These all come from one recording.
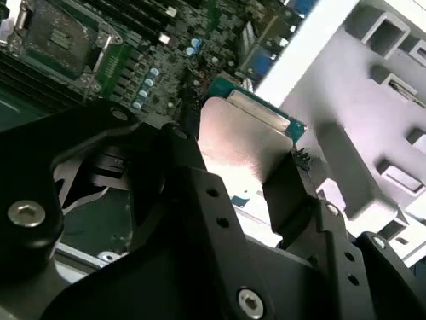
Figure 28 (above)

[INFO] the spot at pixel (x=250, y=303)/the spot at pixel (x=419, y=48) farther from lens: The spot at pixel (x=419, y=48)
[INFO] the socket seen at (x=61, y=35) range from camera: 32 cm
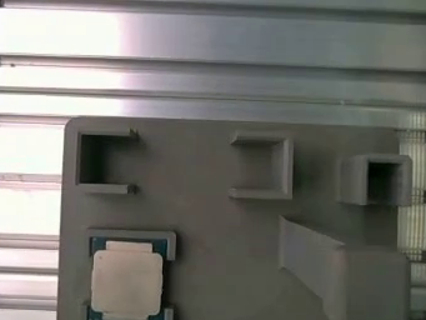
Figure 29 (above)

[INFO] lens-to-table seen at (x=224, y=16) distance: 33 cm
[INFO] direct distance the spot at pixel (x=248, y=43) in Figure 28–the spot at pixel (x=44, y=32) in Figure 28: 20 cm
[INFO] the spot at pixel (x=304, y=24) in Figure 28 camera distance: 17 cm
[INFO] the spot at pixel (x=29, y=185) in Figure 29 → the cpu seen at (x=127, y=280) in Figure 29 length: 9 cm
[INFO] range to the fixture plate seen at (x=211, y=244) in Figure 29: 32 cm
